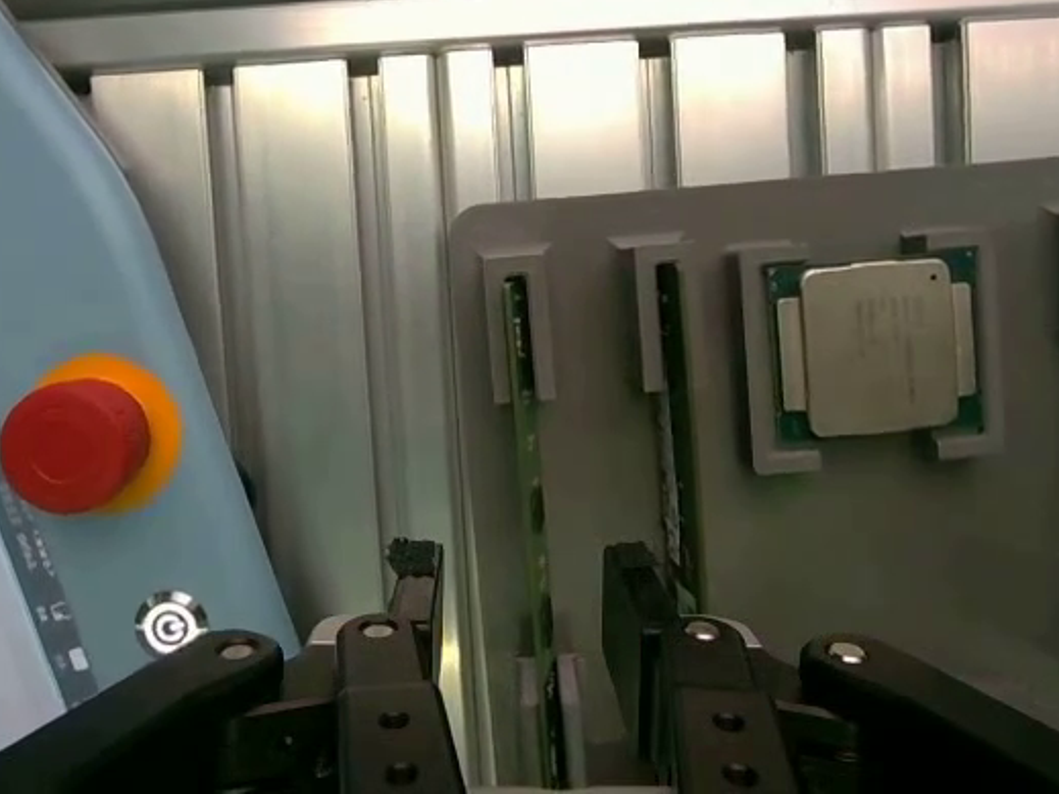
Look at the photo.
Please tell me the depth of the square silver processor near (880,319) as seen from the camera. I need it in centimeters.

20.0 cm

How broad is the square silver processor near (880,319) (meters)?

0.038 m

